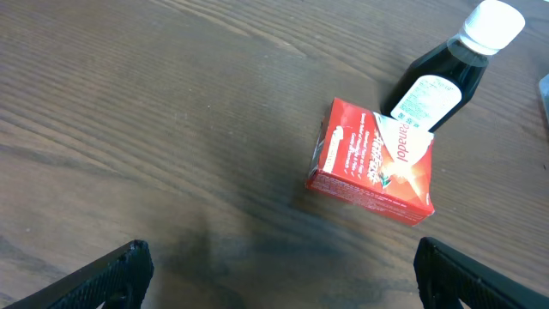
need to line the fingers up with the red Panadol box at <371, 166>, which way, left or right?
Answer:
Right
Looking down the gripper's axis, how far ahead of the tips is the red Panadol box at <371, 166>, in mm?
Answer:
About 101 millimeters
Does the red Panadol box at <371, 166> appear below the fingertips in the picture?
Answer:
No
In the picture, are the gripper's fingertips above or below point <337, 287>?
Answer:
Above
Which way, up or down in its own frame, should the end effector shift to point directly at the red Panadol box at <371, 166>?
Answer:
Down
